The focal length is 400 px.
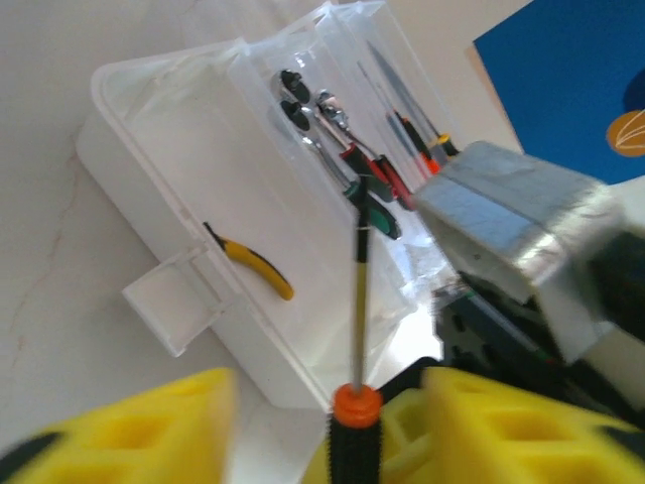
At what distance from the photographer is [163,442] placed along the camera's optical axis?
0.203 ft

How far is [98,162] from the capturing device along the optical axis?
247 millimetres

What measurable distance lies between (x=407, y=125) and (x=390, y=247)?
112 mm

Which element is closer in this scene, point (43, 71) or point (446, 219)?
point (446, 219)

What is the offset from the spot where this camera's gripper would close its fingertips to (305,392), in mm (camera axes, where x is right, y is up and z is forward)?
(-13, -63, 162)

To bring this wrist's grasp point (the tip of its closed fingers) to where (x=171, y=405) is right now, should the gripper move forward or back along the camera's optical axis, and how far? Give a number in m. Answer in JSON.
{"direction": "back", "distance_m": 0.021}

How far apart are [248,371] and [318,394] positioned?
64 millimetres

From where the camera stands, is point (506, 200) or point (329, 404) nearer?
point (506, 200)

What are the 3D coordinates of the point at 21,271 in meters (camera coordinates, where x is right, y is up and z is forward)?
(-0.170, -0.017, 0.221)

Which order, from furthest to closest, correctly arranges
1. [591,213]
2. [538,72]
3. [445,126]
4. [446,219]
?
[538,72]
[445,126]
[446,219]
[591,213]

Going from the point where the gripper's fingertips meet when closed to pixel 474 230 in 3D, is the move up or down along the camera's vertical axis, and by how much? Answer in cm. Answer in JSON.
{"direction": "up", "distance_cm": 3.7}

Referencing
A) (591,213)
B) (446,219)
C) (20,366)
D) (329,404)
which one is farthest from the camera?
(329,404)

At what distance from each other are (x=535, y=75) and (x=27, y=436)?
0.686 m

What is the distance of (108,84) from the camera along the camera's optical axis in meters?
0.219

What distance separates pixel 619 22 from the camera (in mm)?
509

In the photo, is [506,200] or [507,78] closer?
[506,200]

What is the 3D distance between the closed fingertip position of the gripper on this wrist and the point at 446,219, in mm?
49

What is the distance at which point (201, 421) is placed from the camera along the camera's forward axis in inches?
2.79

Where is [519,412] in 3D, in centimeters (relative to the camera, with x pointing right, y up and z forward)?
(3.5, -3.1, 7.1)

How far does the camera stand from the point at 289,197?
390 mm

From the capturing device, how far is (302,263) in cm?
37.3

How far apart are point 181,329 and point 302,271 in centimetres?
15.7

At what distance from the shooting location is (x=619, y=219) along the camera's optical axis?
0.070 metres

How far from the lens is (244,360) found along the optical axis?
28.3cm

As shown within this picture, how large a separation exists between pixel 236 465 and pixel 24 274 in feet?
0.594

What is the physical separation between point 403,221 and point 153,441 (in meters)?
0.325

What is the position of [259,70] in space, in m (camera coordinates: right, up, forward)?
(-0.047, 0.125, 0.289)
